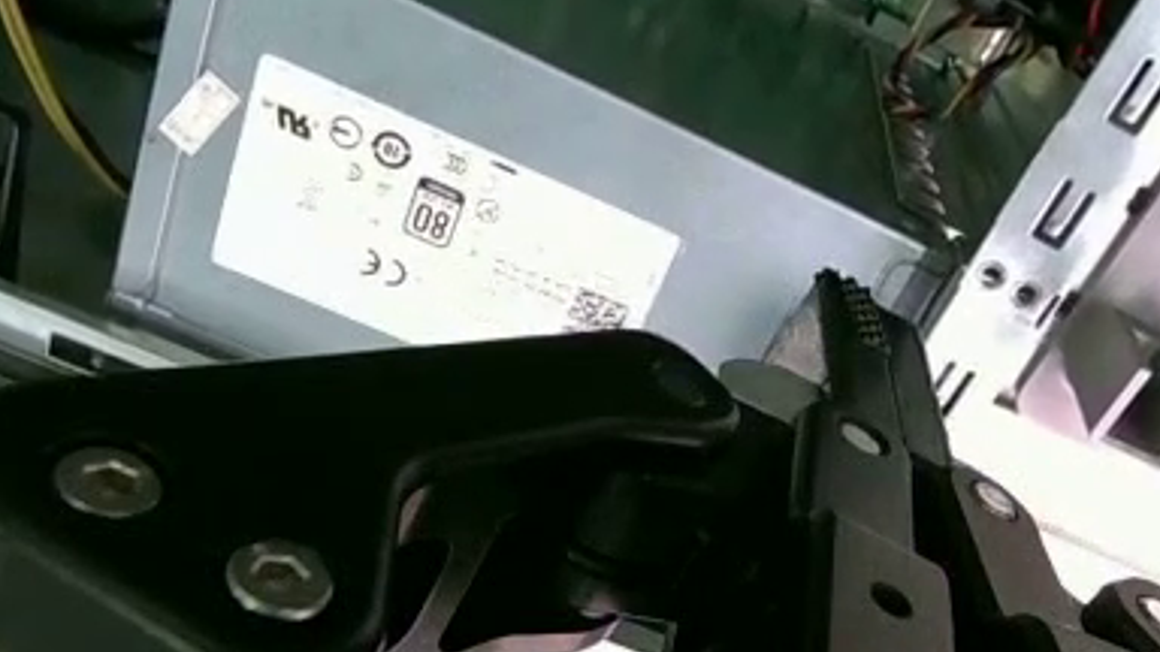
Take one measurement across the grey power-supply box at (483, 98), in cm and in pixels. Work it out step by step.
True span ≈ 14.9 cm
Endpoints: (155, 94), (876, 103)
Apparent span = √((876 − 155)² + (103 − 94)²) = 721 px
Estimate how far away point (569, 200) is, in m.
0.213
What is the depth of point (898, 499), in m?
0.117
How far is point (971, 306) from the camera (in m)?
0.206
